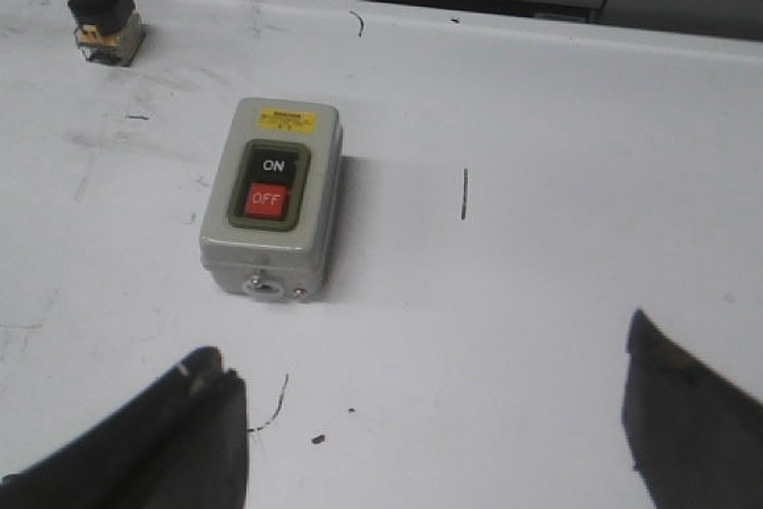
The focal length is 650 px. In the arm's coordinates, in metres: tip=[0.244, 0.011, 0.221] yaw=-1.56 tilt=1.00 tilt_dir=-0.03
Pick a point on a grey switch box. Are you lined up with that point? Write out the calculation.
Grey switch box: pixel (265, 236)
Where the gripper would land, going straight down: below the picture
Offset right in the picture ≈ -0.071 m
Offset up in the picture ≈ 0.130 m
Picture right, in the arm's axes = (cos(yaw), sin(yaw)) = (cos(-1.56), sin(-1.56)) = (0.011, -1.000)
Picture up, in the arm's axes = (-sin(yaw), cos(yaw)) = (1.000, 0.011)
Move = offset right · picture right + offset up · picture up = -0.071 · (0.011, -1.000) + 0.130 · (1.000, 0.011) = (0.129, 0.072) m
Target = tip + move = (0.244, 0.011) + (0.129, 0.072) = (0.373, 0.083) m
Distance to move = √(0.129² + 0.072²) = 0.148 m
Lined up (within 0.02 m)? 0.148 ≥ 0.02, so no
